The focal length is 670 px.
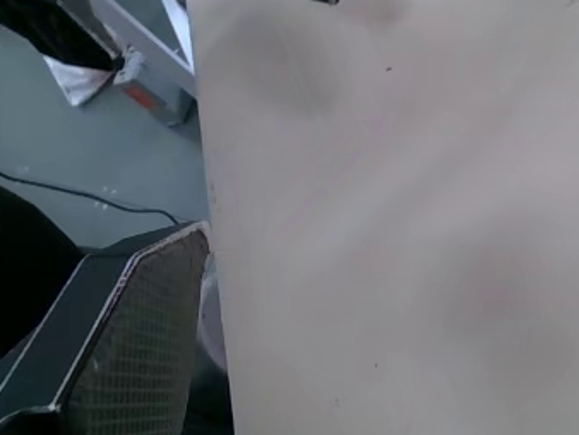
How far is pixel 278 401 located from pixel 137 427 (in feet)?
0.372

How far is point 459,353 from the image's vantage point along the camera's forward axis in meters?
0.157

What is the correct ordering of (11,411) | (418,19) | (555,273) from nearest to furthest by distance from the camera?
(11,411), (555,273), (418,19)

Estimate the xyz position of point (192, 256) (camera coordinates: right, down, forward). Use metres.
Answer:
(-0.014, 0.006, 0.101)

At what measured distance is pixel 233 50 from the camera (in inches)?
11.25

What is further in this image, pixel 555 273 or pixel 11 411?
pixel 555 273

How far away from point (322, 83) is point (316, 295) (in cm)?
8.4

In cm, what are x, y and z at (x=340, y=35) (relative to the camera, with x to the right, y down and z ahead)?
(1.9, -6.7, 24.7)

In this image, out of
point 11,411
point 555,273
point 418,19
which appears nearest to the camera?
point 11,411

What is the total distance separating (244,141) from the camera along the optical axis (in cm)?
25.3

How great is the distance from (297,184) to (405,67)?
0.172 ft

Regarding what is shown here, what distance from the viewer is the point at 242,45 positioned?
0.284 m

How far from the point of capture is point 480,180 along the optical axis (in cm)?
17.7

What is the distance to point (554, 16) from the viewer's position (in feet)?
0.616

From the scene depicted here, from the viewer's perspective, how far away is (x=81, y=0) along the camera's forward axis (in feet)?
0.574

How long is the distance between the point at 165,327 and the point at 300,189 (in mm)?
139

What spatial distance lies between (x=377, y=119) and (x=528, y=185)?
62mm

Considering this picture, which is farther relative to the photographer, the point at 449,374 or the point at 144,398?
the point at 449,374

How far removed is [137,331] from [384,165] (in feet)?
0.447

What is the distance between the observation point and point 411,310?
17.1 centimetres

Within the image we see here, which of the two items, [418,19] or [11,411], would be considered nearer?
[11,411]

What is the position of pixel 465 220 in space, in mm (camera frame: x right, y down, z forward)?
(47, 1, 174)

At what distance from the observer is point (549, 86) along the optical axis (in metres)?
0.177
